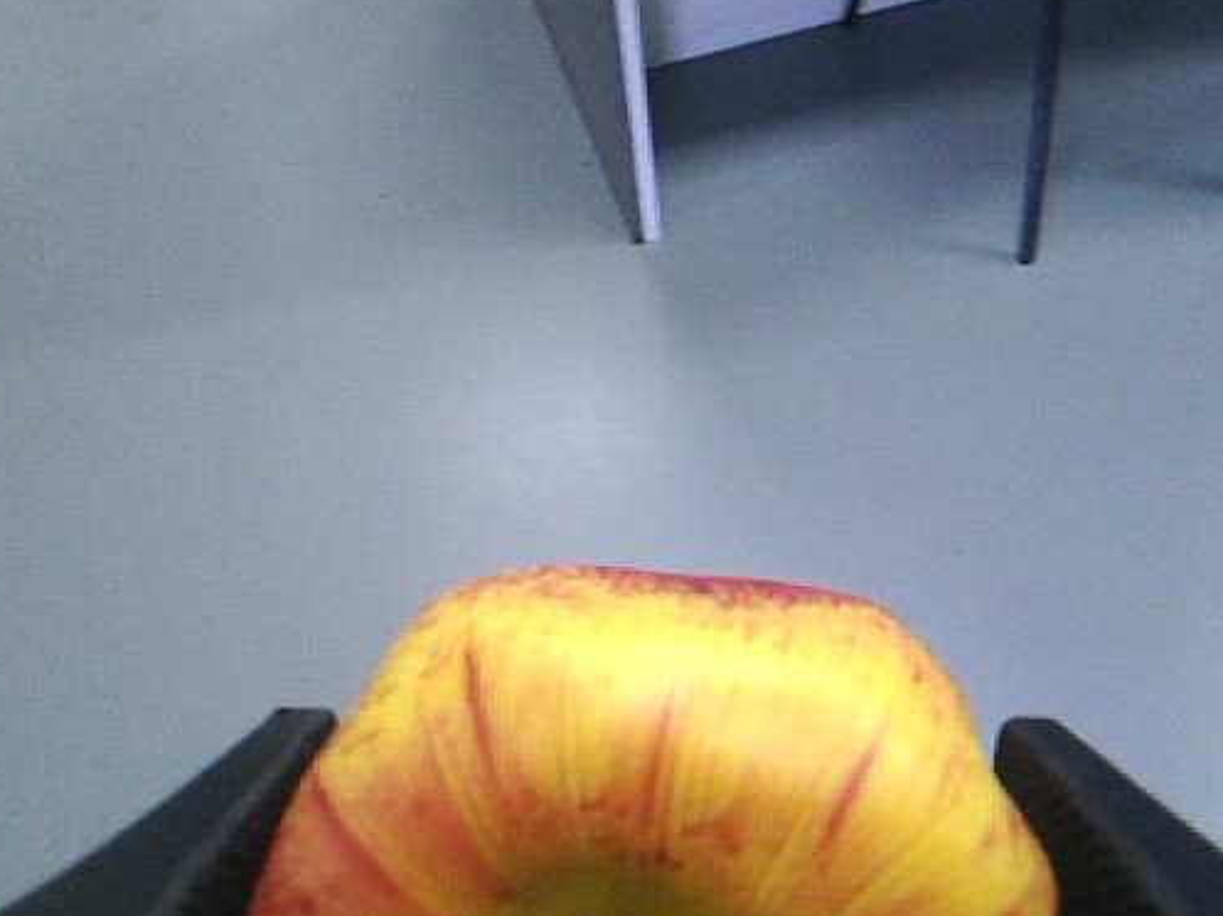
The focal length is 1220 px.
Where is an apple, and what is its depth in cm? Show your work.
Location: (650, 850)
Opposite edges: (271, 847), (1039, 847)
Size in the image = 1039 - 271 = 768 px
True size ~ 6.6 cm
Depth = focal length * true size / size in the image = 1220 * 6.6 / 768 = 10.5 cm
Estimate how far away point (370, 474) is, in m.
1.413
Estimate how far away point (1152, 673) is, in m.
1.230
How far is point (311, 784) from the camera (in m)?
0.107
